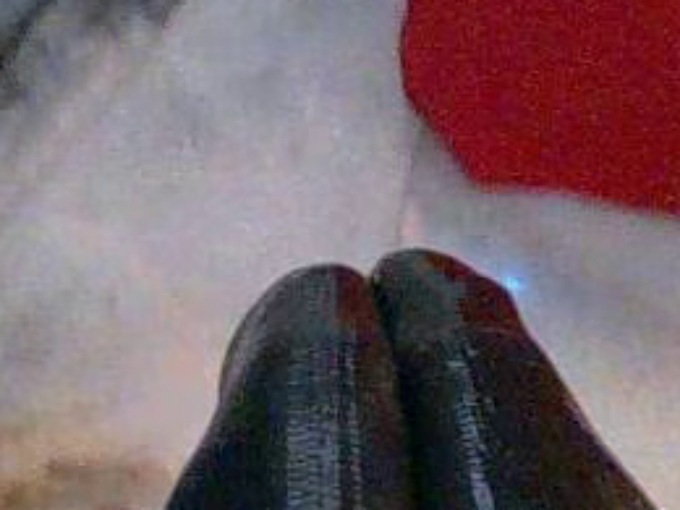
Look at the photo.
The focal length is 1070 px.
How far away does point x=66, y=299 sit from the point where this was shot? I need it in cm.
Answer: The depth is 65.4 cm.
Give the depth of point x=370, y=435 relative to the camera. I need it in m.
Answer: 0.067 m or so.
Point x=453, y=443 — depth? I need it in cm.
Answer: I'd say 6.7 cm.
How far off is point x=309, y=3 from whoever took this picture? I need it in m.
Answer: The camera is 0.640 m from point x=309, y=3.
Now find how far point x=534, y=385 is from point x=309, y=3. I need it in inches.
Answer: Looks like 23.2 in.
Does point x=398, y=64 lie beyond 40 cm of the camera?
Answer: Yep.
